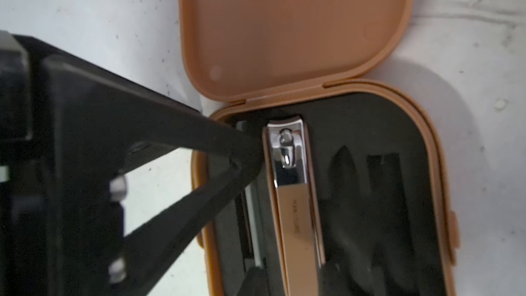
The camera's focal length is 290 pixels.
[request] Which way should the open brown rounded-square plastic case seen at x=443, y=178 slide to reach the farther side edge of the photo, right or left?
[reply] Left
[request] Should the camera swing left or right to carry the open brown rounded-square plastic case seen at x=443, y=178 away from the centre of the view?
[reply] Left
